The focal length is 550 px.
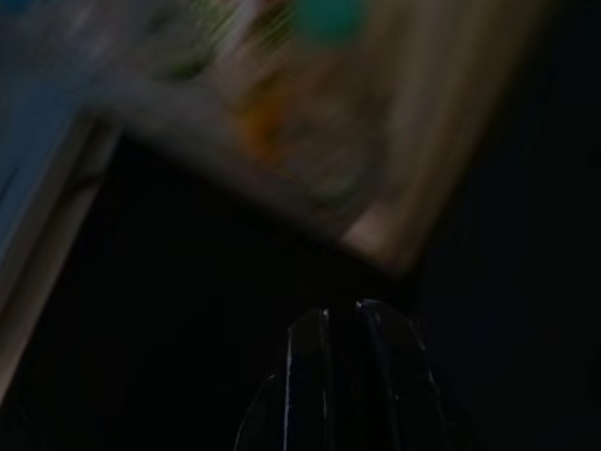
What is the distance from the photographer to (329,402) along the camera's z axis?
0.248ft

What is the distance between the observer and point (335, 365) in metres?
0.097

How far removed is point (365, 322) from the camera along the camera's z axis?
0.312 feet

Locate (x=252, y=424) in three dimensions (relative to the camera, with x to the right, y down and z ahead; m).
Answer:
(-0.006, 0.026, 0.073)

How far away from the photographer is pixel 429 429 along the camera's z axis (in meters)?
0.070

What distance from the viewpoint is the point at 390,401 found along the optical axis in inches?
2.89

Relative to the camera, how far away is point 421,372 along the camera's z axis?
7.9cm

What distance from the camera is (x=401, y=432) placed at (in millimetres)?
69

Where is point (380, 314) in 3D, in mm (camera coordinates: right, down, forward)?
(14, 15, 96)

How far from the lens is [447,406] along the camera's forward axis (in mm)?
74

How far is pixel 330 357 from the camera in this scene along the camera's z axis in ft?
0.304
